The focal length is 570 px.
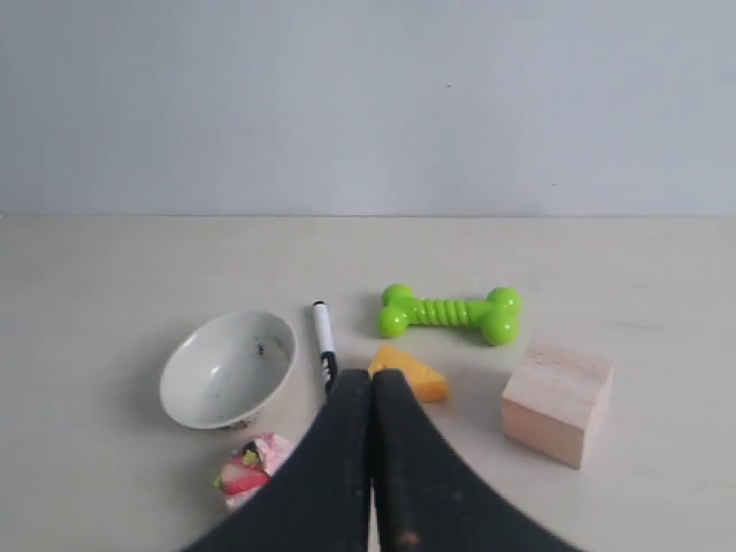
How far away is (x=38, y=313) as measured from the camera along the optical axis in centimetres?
71.9

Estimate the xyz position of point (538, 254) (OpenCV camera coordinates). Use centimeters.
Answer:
(17.9, 0.2, 58.8)

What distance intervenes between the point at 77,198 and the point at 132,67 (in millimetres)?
301

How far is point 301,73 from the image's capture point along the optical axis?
1.908ft

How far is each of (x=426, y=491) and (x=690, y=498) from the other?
41.1 centimetres

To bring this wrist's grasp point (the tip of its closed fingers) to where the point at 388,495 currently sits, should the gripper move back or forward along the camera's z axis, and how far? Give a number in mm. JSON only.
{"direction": "back", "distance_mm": 40}

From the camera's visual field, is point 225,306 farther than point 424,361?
Yes

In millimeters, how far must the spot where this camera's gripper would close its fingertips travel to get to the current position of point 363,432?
30

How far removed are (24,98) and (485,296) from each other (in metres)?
0.626

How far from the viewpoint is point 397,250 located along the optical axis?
2.121 feet

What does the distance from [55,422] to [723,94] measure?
27.28 inches

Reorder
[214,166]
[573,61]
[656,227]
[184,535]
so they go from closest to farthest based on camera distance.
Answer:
[184,535] → [573,61] → [656,227] → [214,166]

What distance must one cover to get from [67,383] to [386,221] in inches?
15.68

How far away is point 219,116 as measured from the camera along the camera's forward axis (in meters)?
0.656

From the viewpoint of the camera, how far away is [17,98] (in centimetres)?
73.3

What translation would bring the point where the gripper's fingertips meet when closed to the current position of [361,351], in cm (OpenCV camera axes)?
(-0.6, 6.2, 43.4)

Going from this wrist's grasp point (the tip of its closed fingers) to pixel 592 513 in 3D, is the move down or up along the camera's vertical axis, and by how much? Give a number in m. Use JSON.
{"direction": "down", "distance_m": 0.150}

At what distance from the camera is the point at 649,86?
490 mm

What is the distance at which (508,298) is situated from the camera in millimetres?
522

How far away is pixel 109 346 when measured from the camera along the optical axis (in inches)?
25.35

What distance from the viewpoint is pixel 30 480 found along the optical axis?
0.537m

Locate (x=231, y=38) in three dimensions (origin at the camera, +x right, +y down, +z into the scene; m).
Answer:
(-0.136, -0.217, 0.577)

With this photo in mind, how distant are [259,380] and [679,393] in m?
0.364

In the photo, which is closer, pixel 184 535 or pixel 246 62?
pixel 184 535

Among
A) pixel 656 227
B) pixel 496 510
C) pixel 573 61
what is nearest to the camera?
pixel 496 510

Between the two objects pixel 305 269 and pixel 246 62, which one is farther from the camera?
pixel 305 269

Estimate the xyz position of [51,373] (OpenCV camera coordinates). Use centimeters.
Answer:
(-34.9, 13.3, 63.5)
